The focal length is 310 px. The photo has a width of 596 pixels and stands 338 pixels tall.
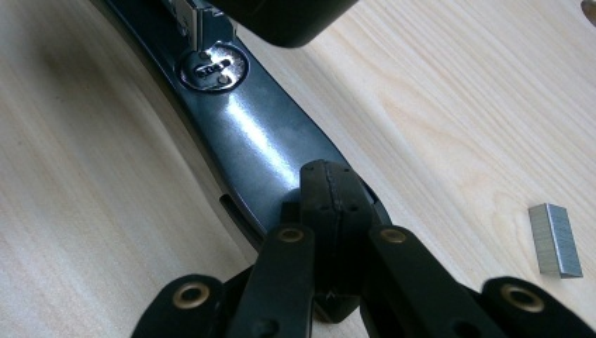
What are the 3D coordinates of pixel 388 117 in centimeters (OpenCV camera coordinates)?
(4.8, -2.7, 16.1)

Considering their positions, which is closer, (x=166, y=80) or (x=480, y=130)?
(x=166, y=80)

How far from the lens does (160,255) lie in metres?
0.107

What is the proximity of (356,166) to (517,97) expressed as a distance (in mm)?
135

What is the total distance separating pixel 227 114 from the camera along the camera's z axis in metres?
0.120

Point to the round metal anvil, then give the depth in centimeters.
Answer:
(212,68), 12.5 centimeters

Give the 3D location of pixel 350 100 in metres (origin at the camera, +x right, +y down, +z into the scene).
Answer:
(0.028, -0.035, 0.159)

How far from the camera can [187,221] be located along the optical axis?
0.114 meters

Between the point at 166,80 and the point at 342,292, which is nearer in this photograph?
the point at 342,292

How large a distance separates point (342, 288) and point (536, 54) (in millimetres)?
248

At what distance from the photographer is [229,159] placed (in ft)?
0.369

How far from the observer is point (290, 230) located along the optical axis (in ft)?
0.225

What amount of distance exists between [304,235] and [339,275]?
1.7 cm

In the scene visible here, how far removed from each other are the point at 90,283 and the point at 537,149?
0.760 feet

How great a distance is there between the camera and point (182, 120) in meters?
0.126

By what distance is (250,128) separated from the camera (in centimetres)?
11.9

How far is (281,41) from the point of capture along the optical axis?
0.212ft

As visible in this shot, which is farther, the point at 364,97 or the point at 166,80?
the point at 364,97
